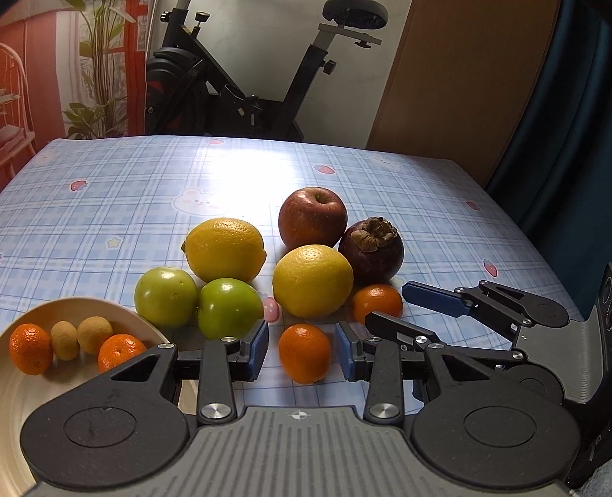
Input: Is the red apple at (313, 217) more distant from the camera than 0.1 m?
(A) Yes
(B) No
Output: (A)
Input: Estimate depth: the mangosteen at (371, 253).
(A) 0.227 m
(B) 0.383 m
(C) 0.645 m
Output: (A)
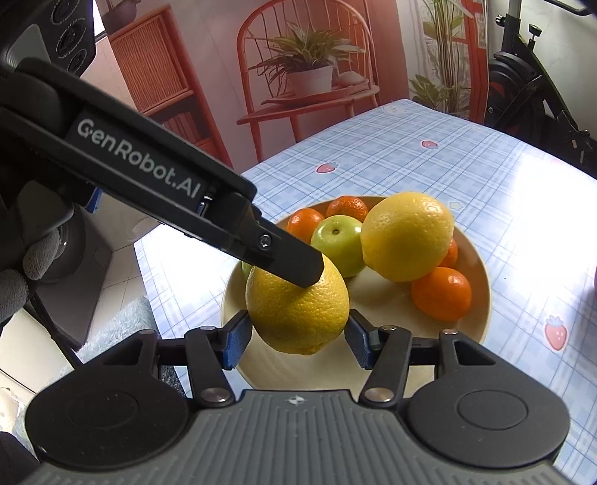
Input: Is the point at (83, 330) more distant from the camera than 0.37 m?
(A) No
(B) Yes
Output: (B)
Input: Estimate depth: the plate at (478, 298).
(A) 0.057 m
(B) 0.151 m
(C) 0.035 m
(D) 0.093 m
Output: (B)
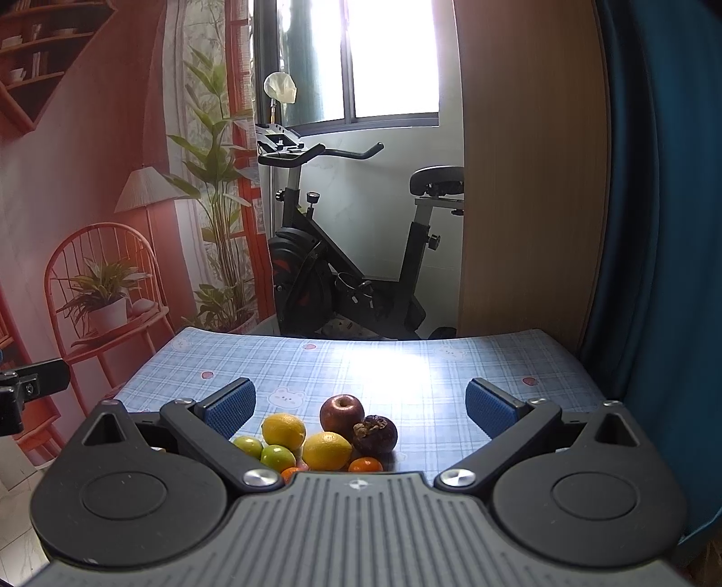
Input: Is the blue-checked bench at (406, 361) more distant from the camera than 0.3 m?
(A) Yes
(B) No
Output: (A)
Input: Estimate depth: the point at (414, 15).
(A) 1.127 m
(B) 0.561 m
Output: (A)
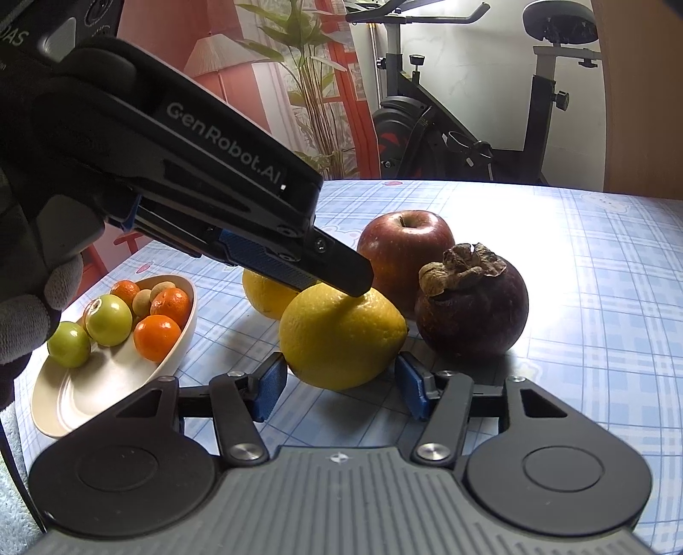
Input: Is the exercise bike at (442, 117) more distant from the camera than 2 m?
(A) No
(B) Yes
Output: (A)
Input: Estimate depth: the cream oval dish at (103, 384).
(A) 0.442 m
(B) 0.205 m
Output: (B)
